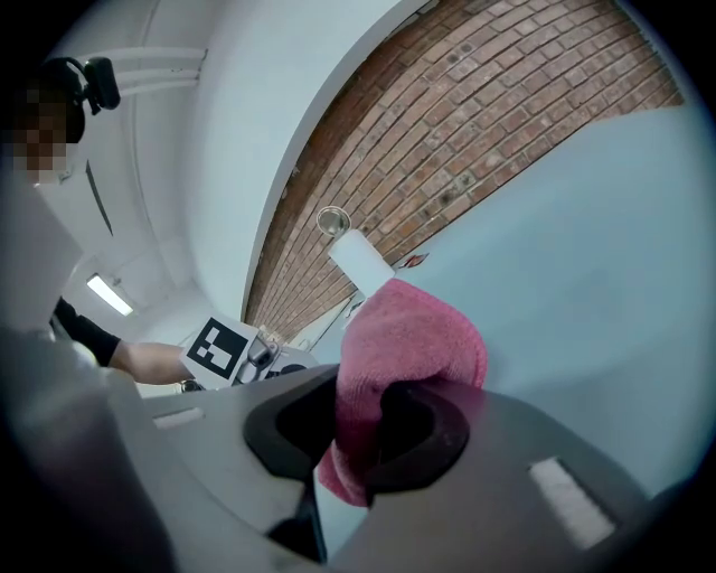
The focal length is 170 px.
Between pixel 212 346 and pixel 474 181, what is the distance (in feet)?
2.435

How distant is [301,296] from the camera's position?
128.5cm

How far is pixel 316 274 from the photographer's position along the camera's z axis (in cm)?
106.3

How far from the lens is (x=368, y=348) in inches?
3.52

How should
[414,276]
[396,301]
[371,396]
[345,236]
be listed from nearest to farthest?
[371,396], [396,301], [414,276], [345,236]

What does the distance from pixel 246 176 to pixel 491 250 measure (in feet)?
3.585

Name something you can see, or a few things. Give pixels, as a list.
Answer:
- cloth [407, 340]

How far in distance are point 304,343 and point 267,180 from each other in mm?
800

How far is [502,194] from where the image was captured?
1.214ft

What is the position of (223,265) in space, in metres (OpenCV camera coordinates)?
(-1.462, -0.179, 1.483)

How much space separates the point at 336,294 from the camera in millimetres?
1074

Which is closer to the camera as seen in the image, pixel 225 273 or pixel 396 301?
pixel 396 301

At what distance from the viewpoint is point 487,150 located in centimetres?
38.1

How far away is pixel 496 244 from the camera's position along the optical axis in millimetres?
232

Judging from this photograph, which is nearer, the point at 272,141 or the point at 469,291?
the point at 469,291

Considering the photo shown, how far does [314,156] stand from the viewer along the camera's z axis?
2.131ft

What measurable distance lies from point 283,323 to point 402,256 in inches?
63.37

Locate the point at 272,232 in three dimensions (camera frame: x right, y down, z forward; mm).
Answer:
(-611, -345, 1048)
